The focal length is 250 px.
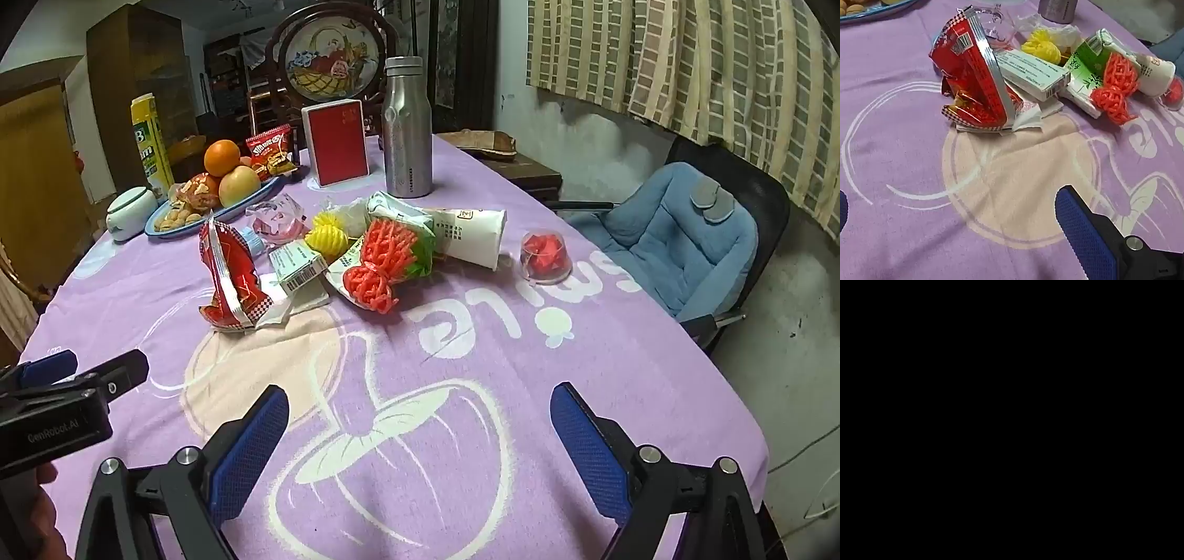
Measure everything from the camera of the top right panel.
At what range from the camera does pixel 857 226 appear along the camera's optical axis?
16.5 centimetres

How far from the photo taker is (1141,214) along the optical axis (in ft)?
0.750

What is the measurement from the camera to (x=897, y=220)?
178 millimetres

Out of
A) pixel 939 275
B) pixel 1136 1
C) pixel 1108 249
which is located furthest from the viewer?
pixel 1136 1

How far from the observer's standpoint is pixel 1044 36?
11.92 inches

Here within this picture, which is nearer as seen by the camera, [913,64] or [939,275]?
[939,275]

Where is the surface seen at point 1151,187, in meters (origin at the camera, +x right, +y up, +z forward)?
(0.159, -0.054, 0.252)

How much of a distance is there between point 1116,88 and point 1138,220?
0.138m

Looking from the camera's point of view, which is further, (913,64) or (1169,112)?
(1169,112)

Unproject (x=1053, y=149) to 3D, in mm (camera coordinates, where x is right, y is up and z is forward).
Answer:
(43, -10, 256)

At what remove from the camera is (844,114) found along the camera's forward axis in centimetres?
22.5

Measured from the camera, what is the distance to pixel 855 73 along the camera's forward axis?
0.265 metres

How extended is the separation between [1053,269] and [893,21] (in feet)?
1.353

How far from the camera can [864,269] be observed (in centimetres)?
14.7

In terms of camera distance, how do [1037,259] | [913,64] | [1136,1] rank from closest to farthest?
[1037,259], [913,64], [1136,1]

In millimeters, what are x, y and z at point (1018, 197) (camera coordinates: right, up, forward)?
(7, -49, 216)

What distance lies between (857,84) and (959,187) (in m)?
0.179

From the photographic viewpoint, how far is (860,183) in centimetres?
18.7

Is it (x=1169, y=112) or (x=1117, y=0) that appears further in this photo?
(x=1117, y=0)

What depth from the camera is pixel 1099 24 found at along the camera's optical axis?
18.87 inches

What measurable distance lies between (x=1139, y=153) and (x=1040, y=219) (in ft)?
0.512

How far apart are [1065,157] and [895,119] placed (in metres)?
0.176

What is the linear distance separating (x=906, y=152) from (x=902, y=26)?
0.792ft
